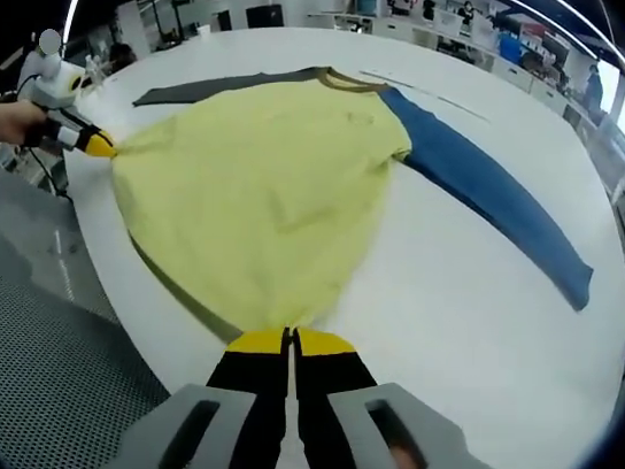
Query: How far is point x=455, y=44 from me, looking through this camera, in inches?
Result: Looks like 103.2 in.
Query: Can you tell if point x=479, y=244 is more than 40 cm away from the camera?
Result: no
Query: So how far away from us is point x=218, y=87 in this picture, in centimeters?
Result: Point x=218, y=87 sits about 39.6 cm away.
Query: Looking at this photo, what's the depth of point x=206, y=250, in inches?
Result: I'd estimate 7.1 in.
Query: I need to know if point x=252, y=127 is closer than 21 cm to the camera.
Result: no
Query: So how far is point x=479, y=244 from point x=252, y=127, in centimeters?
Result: approx 29.0 cm
